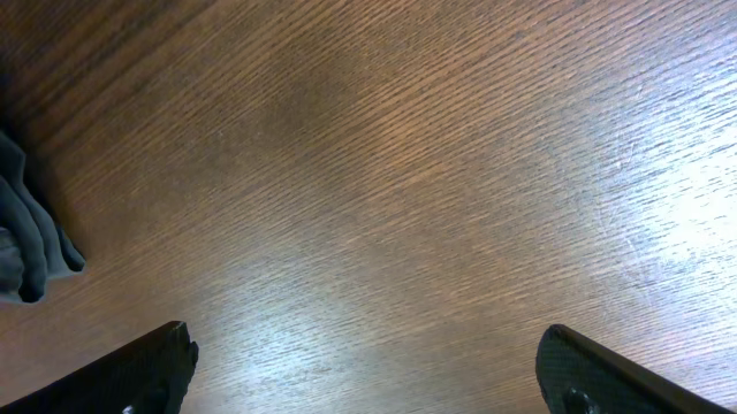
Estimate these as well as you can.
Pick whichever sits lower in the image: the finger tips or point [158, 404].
Point [158, 404]

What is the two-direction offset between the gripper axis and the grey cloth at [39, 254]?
Left: 20 cm; down: 5 cm

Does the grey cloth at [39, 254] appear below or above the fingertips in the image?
Above

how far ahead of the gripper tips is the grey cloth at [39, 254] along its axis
12 cm

